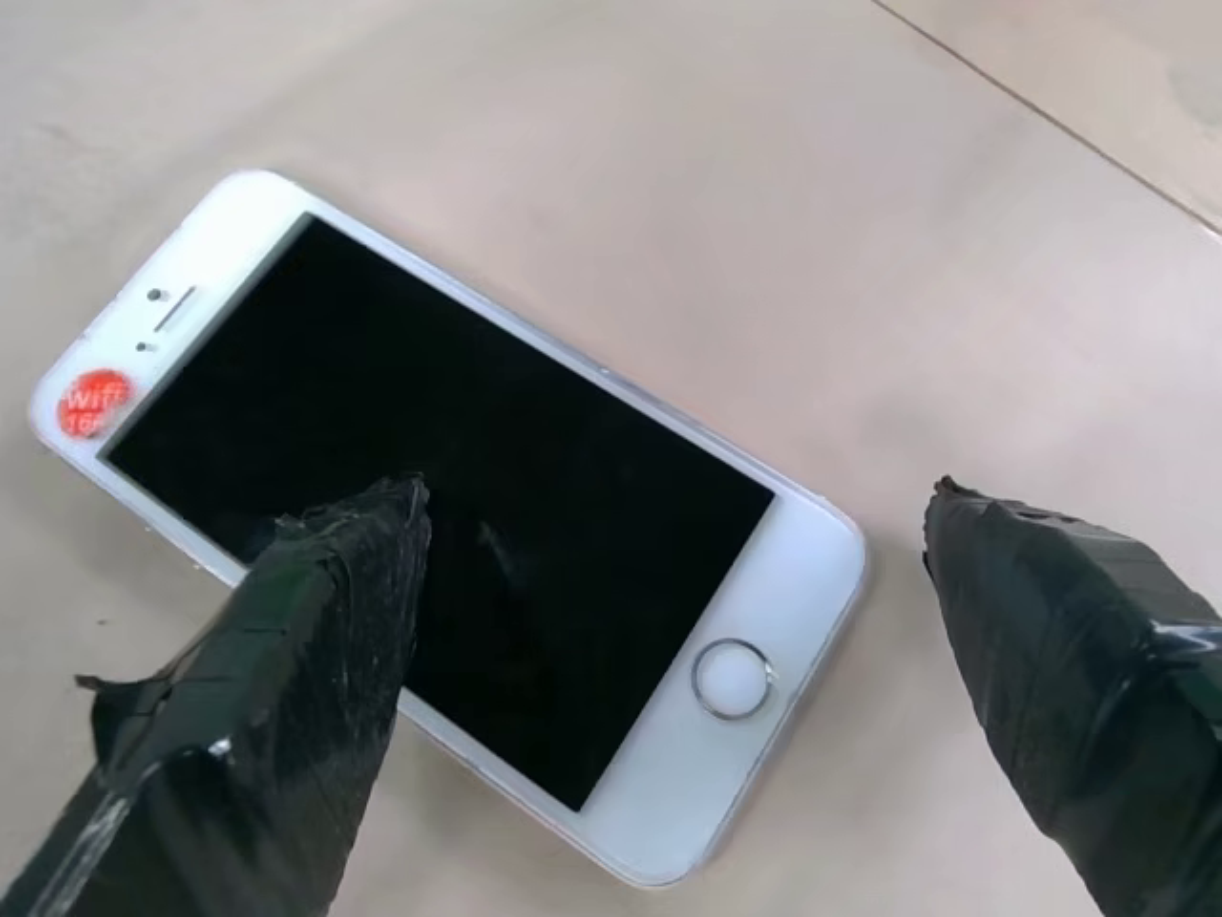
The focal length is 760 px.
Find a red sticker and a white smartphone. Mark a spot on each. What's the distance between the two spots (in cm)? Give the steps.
Red sticker: at (86, 405), depth ≈ 12.6 cm
White smartphone: at (273, 287), depth ≈ 13.2 cm
Difference across the image ≈ 3.6 cm
Depth difference = 13.2 - 12.6 = 0.6 cm
Distance = √(difference across the image² + depth difference²) = √(3.6² + 0.6²) = 3.6 cm
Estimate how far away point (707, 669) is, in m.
0.104
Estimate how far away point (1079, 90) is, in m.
0.143
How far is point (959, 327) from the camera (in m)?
0.127
